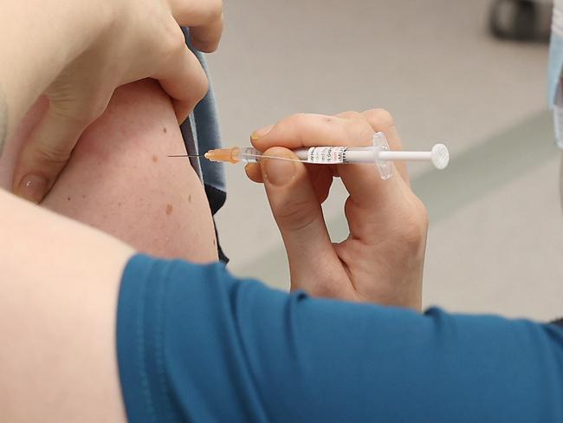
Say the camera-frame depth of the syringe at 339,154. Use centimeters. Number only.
59.5
